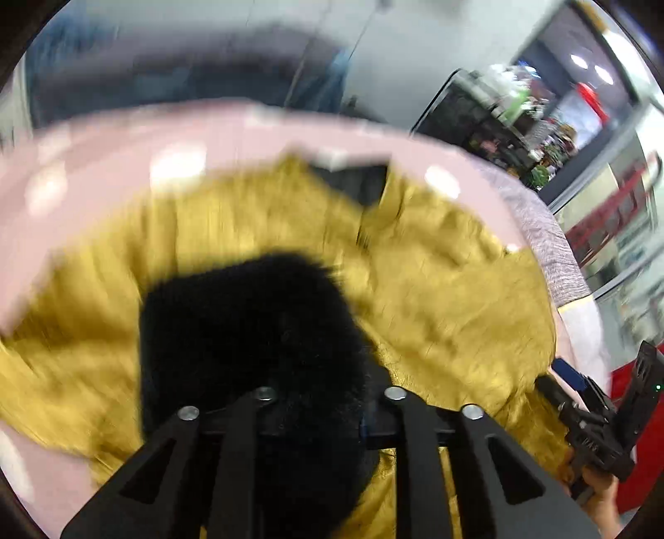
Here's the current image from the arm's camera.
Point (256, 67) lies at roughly 48 centimeters from the camera.
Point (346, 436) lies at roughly 7 centimeters from the camera.
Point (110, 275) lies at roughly 14 centimeters from the camera.
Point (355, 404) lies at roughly 8 centimeters from the camera.
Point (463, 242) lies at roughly 28 centimeters from the camera.
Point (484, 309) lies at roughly 22 centimeters from the camera.
